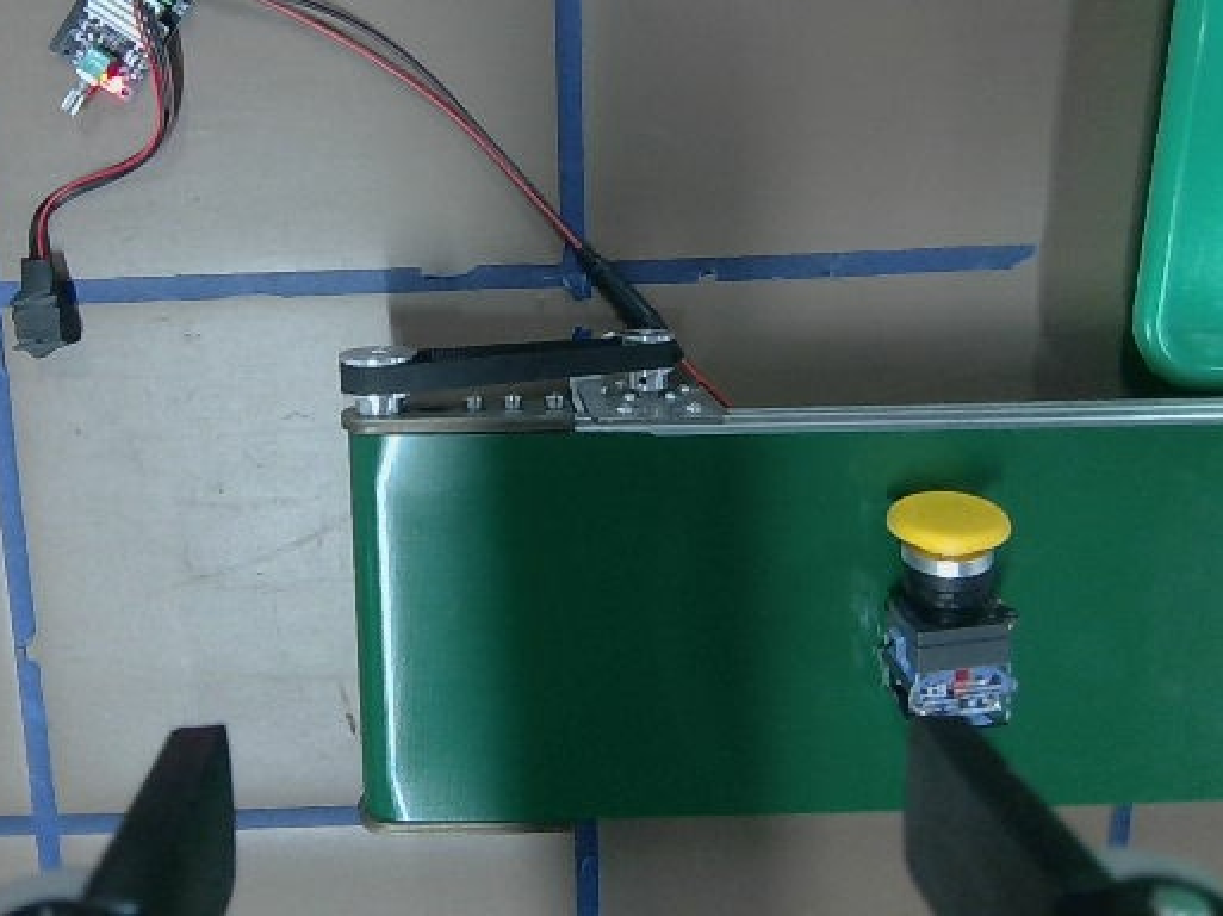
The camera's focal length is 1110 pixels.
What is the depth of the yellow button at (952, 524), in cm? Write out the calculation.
Physical span: about 3.9 cm
Edges: (888, 524), (1009, 524)
Apparent span = 1009 - 888 = 121 px
Distance = focal length * physical span / apparent span = 1110 * 3.9 / 121 = 35.8 cm
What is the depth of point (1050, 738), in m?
0.407
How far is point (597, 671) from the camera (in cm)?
39.9
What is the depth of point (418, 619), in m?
0.395
